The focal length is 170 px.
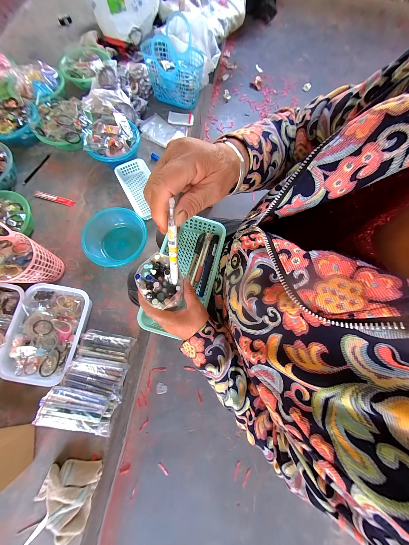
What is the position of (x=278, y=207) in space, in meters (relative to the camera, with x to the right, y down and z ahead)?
(0.075, -0.066, 0.175)

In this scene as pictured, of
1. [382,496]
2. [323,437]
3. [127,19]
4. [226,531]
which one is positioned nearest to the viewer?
[382,496]

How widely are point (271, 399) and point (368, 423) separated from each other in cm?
7.7

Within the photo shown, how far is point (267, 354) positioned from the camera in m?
0.185

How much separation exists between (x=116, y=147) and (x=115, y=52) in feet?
2.640

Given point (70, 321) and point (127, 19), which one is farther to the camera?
point (127, 19)

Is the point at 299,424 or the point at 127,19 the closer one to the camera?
the point at 299,424

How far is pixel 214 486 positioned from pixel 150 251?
3.092 feet

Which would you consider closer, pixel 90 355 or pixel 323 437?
pixel 323 437

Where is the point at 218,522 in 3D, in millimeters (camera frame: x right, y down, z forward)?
(51, 925, 638)

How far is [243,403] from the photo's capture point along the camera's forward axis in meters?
0.255

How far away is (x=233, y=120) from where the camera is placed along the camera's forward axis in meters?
1.140

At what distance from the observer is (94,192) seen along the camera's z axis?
0.762m

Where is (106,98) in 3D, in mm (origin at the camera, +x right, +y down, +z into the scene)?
(-426, -758, 753)

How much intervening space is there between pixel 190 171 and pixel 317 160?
10.7 cm

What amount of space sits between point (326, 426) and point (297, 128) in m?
0.363

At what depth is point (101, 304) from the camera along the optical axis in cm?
64.1

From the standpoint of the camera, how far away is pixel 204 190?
0.163m

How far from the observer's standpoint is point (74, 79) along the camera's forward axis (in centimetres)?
85.2

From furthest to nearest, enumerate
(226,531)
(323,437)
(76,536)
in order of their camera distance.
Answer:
(226,531), (76,536), (323,437)

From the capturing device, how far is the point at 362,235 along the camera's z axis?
0.436 ft

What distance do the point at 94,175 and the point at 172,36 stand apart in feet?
2.555

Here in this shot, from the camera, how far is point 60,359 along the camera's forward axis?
1.793 ft
